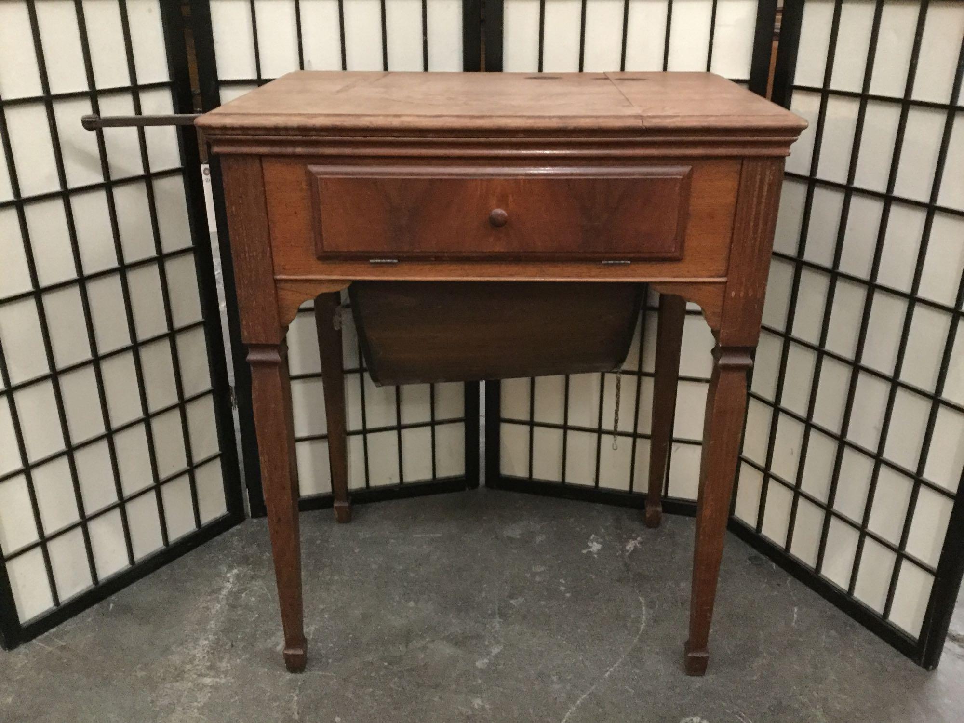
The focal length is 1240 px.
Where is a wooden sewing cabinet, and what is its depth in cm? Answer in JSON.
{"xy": [500, 249], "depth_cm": 123.3}
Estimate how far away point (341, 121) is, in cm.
118.4
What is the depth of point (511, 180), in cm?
120.9
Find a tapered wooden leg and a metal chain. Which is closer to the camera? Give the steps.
Tapered wooden leg: at (279, 488), depth ≈ 135.0 cm
Metal chain: at (616, 414), depth ≈ 171.4 cm
Comparison: 135.0 < 171.4
Answer: tapered wooden leg
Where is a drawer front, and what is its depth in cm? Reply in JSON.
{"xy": [498, 211], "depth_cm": 121.3}
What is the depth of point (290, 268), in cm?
125.3
